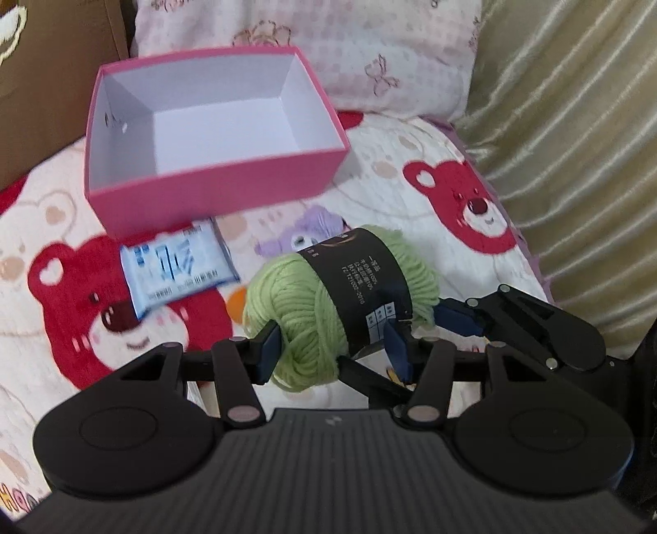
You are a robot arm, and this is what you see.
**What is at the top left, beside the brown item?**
An open pink box

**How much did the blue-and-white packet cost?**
I can't tell its price from the photo.

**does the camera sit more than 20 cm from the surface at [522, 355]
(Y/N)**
N

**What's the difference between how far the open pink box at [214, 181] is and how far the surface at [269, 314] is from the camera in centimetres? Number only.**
14.0

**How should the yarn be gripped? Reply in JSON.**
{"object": "yarn", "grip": "close around the middle, over the label band", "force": "gentle", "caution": "avoid snagging loose strands"}

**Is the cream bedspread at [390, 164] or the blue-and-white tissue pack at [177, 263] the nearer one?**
blue-and-white tissue pack

